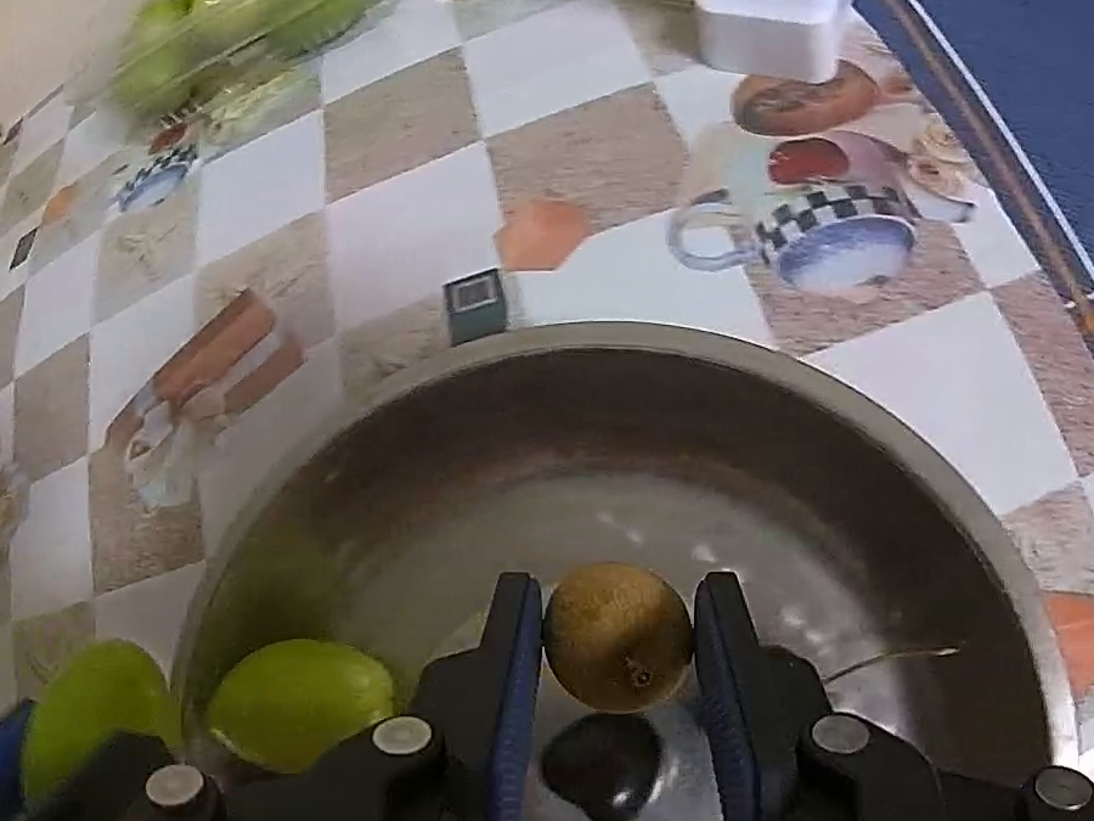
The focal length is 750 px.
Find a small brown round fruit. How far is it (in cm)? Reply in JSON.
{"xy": [615, 619], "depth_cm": 11.8}
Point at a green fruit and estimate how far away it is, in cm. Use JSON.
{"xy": [292, 702], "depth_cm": 17.1}
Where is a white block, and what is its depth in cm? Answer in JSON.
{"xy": [750, 32], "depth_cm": 22.9}
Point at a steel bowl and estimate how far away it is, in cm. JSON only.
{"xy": [683, 454], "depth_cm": 19.6}
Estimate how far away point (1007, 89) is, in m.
0.22
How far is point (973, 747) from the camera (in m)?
0.15
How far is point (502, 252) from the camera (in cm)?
24.0
